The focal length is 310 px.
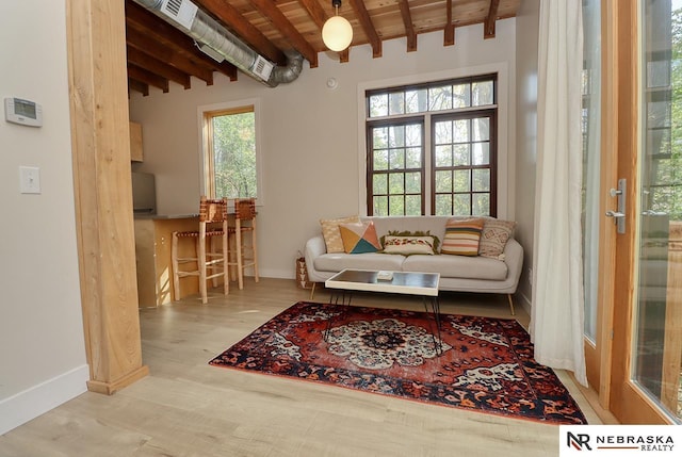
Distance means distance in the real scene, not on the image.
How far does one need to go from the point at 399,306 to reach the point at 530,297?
116 cm

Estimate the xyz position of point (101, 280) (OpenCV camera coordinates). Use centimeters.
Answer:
(-124, 27, 160)

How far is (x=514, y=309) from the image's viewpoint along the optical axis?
113 inches

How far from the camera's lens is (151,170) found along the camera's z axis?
16.3ft

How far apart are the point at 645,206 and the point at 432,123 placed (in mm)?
2747

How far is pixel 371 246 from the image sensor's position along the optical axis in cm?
346

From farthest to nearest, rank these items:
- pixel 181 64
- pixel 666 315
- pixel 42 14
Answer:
pixel 181 64
pixel 42 14
pixel 666 315

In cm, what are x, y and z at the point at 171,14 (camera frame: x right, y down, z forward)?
(-146, -184, 266)

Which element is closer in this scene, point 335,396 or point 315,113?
point 335,396

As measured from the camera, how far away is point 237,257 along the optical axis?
3.71 m

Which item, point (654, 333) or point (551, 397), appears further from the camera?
point (551, 397)

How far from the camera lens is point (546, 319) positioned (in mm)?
1805

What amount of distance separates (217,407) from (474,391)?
4.24ft

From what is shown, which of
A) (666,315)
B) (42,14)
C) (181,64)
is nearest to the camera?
(666,315)

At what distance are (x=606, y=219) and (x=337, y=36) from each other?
7.78 ft

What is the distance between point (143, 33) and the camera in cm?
362

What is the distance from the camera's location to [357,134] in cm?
390

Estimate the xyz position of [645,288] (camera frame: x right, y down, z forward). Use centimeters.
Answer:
(122, 24, 124)

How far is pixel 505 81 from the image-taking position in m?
3.37

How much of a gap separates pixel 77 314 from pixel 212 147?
359cm

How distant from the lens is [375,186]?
400 cm

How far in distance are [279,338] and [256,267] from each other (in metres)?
1.96

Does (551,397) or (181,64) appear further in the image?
(181,64)
